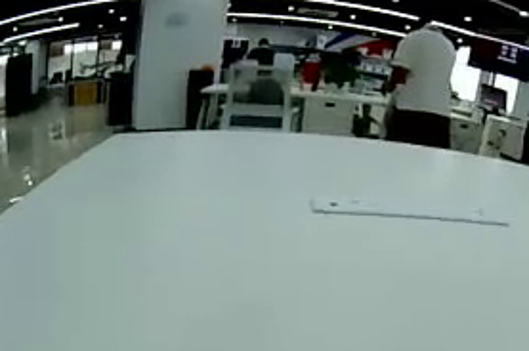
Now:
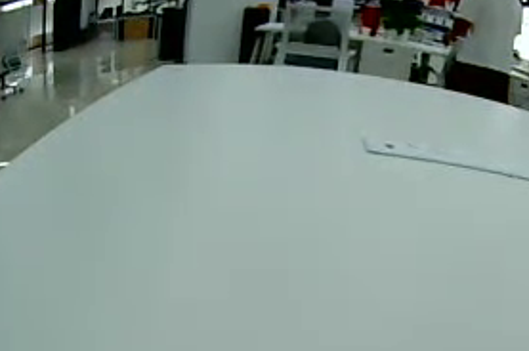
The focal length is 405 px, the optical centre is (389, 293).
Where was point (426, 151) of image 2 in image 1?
[373, 204]
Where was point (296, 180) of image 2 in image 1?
[252, 243]
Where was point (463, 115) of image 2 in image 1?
[405, 164]
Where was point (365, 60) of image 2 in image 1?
[308, 116]
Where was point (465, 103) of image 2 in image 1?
[406, 153]
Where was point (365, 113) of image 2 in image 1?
[312, 171]
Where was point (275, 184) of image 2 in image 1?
[232, 248]
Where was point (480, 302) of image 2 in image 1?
[435, 341]
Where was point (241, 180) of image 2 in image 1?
[199, 246]
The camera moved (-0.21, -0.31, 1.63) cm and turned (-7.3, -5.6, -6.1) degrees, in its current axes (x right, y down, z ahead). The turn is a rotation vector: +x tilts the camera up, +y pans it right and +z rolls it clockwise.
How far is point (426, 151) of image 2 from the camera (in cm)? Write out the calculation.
In image 1: (373, 204)
Lens distortion: too large to triangulate
Depth by eye ≈ 46.1 cm
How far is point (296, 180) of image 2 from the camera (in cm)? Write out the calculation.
In image 1: (252, 243)
Lens distortion: too large to triangulate
Depth by eye ≈ 34.5 cm
